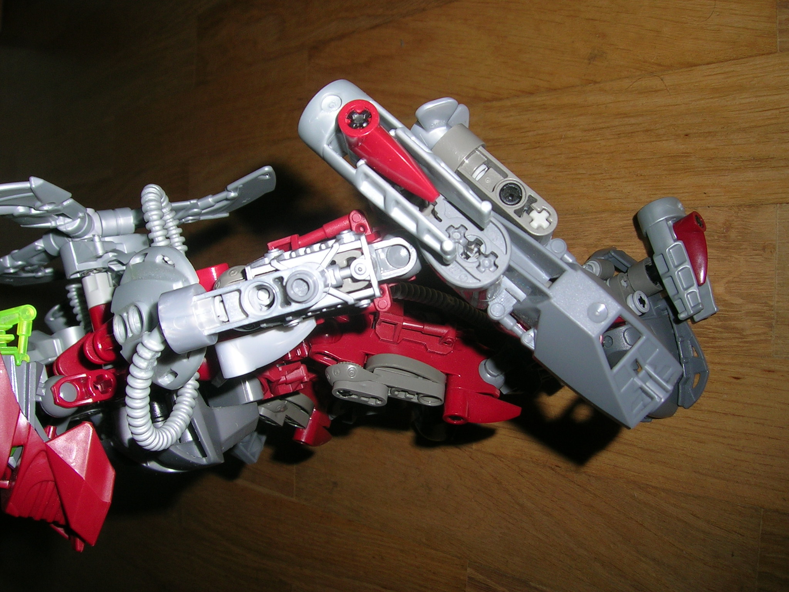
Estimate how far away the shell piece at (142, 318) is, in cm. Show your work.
Endpoints: (160, 246), (160, 386)
Actual size: about 3.1 cm
Size in the image = 386 - 246 = 140 px
Focal length: about 800 px
Distance = focal length * actual size / size in the image = 800 * 3.1 / 140 = 17.7 cm
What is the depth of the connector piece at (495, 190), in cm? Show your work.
Endpoints: (444, 134), (551, 235)
Actual size: about 3.1 cm
Size in the image = sqrt((551 - 444)^2 + (235 - 134)^2) = 147 px
Distance = focal length * actual size / size in the image = 800 * 3.1 / 147 = 16.9 cm
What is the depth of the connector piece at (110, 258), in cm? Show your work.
Endpoints: (61, 258), (149, 245)
Actual size: about 2.6 cm
Size in the image = sqrt((149 - 61)^2 + (258 - 245)^2) = 89 px
Distance = focal length * actual size / size in the image = 800 * 2.6 / 89 = 23.4 cm
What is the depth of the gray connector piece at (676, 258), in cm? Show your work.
Endpoints: (662, 198), (707, 317)
Actual size: about 4.1 cm
Size in the image = sqrt((707 - 662)^2 + (317 - 198)^2) = 127 px
Distance = focal length * actual size / size in the image = 800 * 4.1 / 127 = 25.8 cm
